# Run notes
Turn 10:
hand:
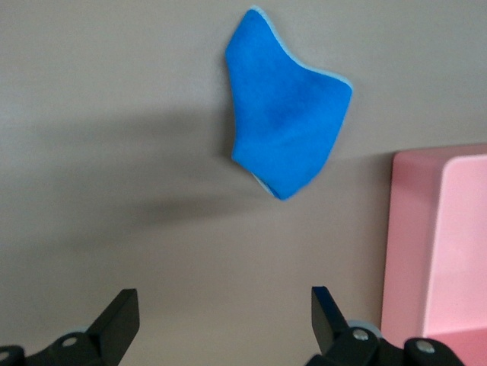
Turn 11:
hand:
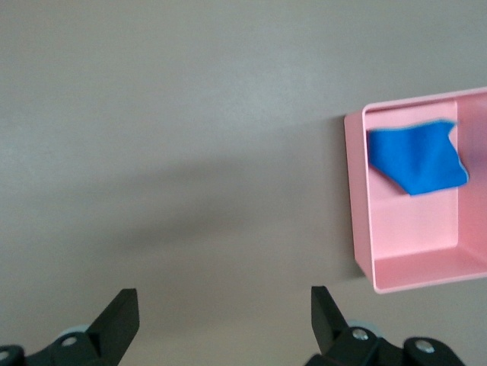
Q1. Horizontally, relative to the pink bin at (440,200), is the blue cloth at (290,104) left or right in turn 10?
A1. left

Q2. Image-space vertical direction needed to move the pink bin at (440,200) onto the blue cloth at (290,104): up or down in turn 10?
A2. up

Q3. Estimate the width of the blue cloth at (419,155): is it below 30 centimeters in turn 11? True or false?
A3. true

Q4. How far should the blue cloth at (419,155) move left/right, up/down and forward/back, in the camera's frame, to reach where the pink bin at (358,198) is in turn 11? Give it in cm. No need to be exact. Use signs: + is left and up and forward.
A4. [12, -8, -1]

